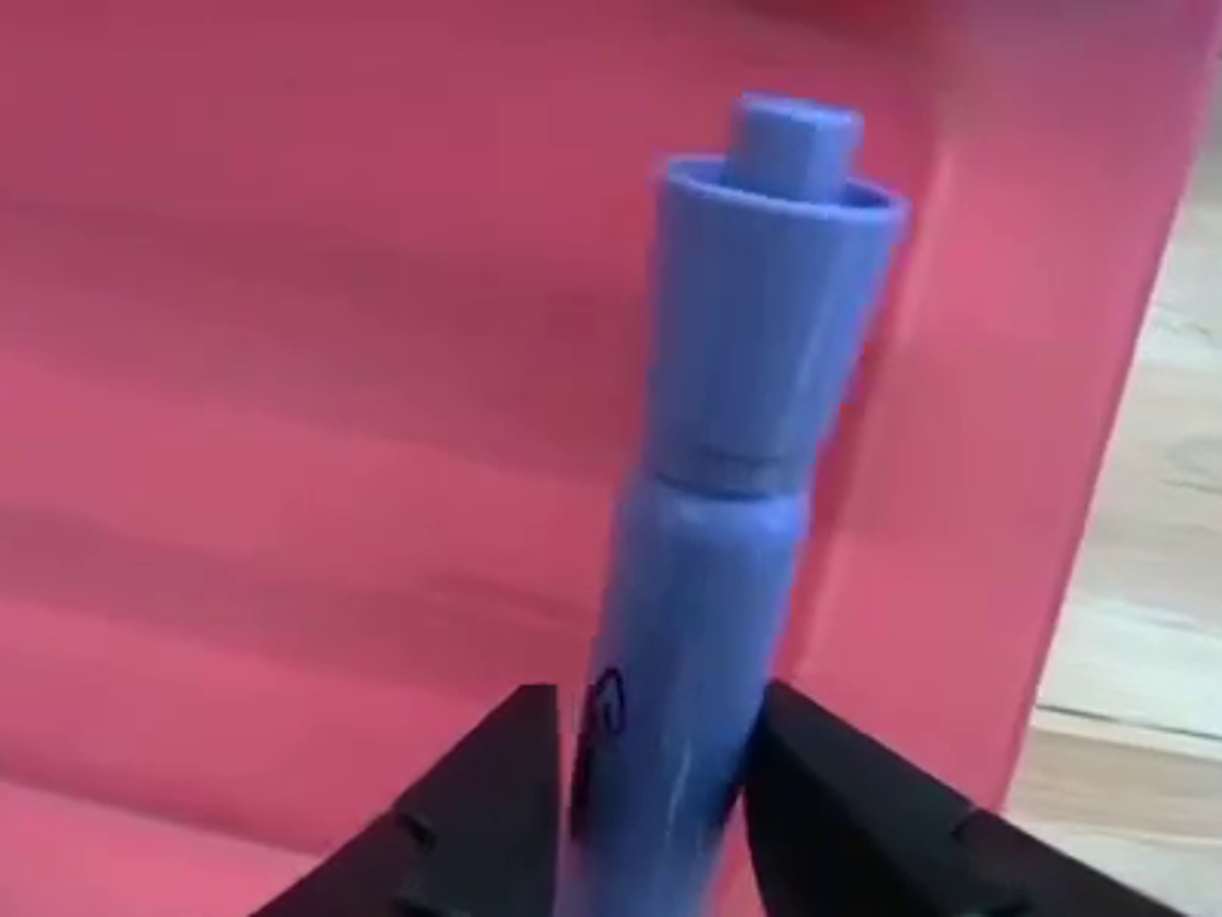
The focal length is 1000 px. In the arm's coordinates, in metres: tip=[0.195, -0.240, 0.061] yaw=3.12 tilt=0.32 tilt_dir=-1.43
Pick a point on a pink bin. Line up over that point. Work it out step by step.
Pink bin: at (29, 460)
Where the gripper would land: (660, 719)
Offset right in the picture ≈ -0.109 m
Offset up in the picture ≈ 0.032 m
Picture right, in the arm's axes = (cos(yaw), sin(yaw)) = (cos(3.12), sin(3.12)) = (-1.000, 0.022)
Picture up, in the arm's axes = (-sin(yaw), cos(yaw)) = (-0.022, -1.000)
Move = offset right * picture right + offset up * picture up = -0.109 * (-1.000, 0.022) + 0.032 * (-0.022, -1.000) = (0.108, -0.034) m
Goal = tip + move = (0.195, -0.240) + (0.108, -0.034) = (0.303, -0.274) m
Distance to move = sqrt(0.108^2 + (-0.034)^2) = 0.113 m
Already lined up (within 0.02 m)? 0.113 >= 0.02, so no
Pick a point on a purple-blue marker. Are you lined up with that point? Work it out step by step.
Purple-blue marker: at (725, 429)
Where the gripper would land: (660, 719)
Offset right in the picture ≈ 0.004 m
Offset up in the picture ≈ 0.029 m
Picture right, in the arm's axes = (cos(yaw), sin(yaw)) = (cos(3.12), sin(3.12)) = (-1.000, 0.022)
Picture up, in the arm's axes = (-sin(yaw), cos(yaw)) = (-0.022, -1.000)
Move = offset right * picture right + offset up * picture up = 0.004 * (-1.000, 0.022) + 0.029 * (-0.022, -1.000) = (-0.005, -0.029) m
Goal = tip + move = (0.195, -0.240) + (-0.005, -0.029) = (0.190, -0.269) m
Distance to move = sqrt((-0.005)^2 + (-0.029)^2) = 0.029 m
Lined up (within 0.02 m)? 0.029 >= 0.02, so no
